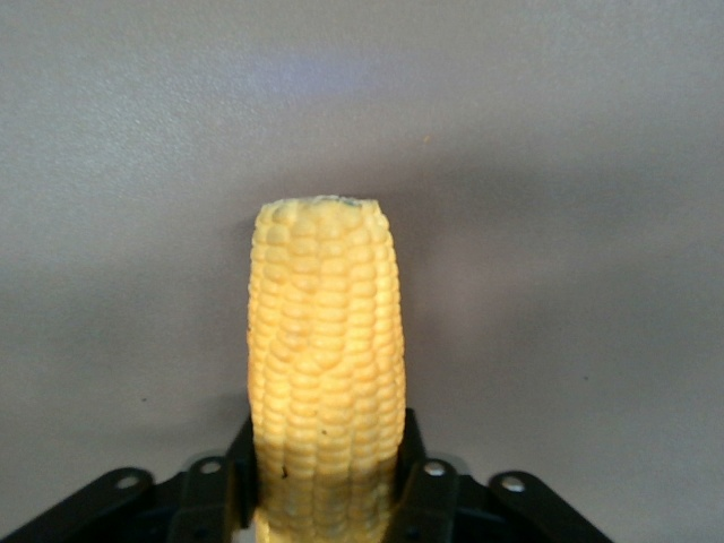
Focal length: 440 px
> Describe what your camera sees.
A yellow piece of corn on the cob is between the black jaws of my gripper, in front of a plain grey surface.
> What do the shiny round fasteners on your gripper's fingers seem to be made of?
Metal
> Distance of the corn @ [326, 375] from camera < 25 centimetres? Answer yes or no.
yes
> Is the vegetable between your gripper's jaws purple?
No, it's yellow.
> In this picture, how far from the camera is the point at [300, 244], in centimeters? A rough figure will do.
approximately 11 centimetres
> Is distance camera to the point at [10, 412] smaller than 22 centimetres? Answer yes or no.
yes
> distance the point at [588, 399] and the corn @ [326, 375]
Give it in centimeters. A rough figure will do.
approximately 11 centimetres
